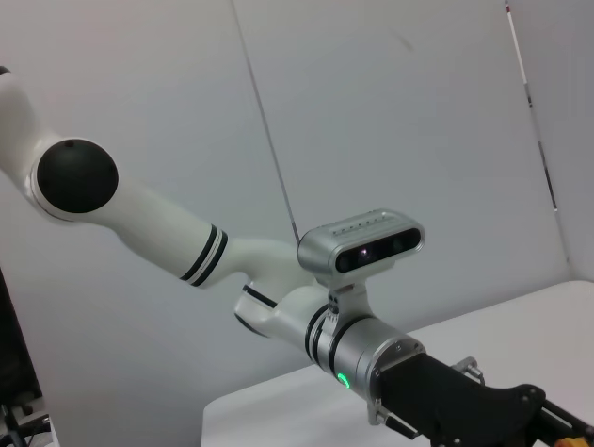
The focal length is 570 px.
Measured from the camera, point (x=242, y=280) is 0.93 m away.
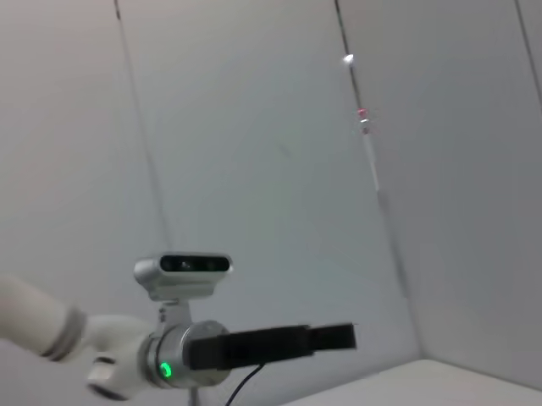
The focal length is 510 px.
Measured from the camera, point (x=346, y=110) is 1.04 m away.
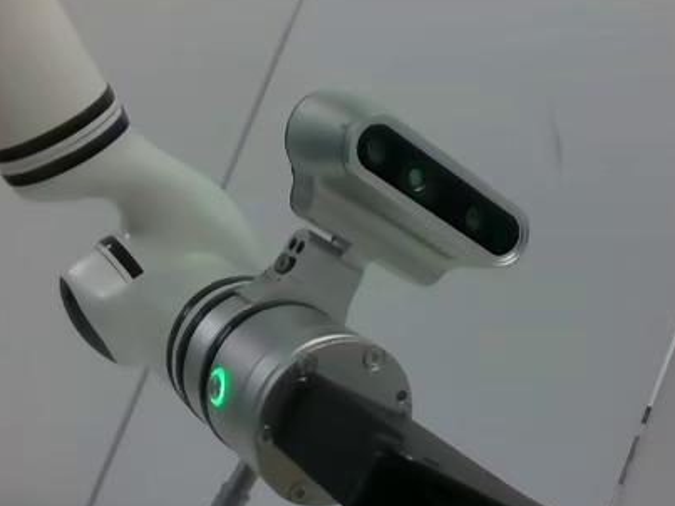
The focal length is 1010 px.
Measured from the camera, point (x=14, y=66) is 0.40 m away.
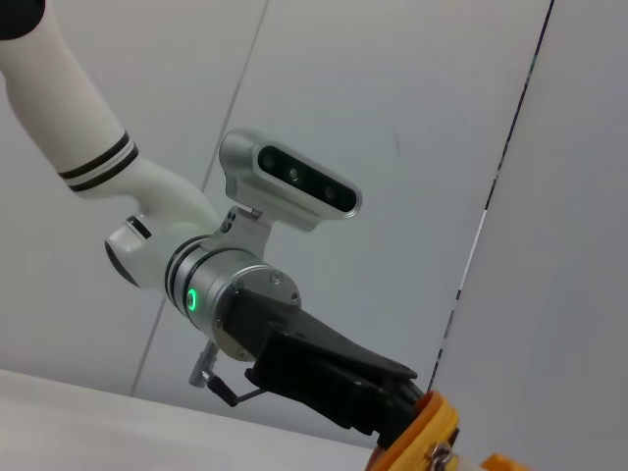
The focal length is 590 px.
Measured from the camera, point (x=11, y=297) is 0.77 m away.
